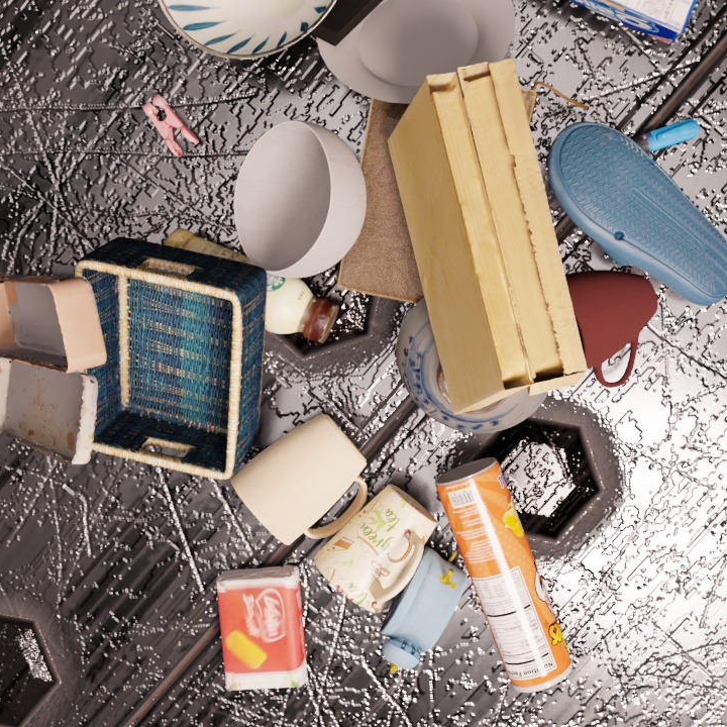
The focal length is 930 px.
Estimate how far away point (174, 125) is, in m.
0.837
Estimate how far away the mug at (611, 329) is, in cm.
83.8
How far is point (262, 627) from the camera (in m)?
0.873
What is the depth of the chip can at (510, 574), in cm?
86.9
